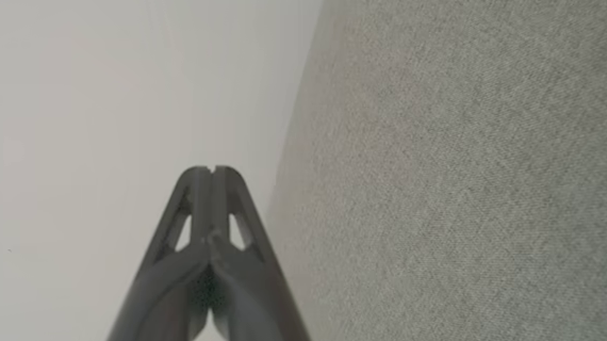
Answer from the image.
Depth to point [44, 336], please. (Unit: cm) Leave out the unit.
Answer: 75.2
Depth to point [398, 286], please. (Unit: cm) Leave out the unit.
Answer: 26.1
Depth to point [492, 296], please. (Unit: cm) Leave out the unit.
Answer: 20.6
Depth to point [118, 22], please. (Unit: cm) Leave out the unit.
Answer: 56.1
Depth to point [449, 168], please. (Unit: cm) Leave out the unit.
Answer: 22.8
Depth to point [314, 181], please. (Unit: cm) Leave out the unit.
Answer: 37.7
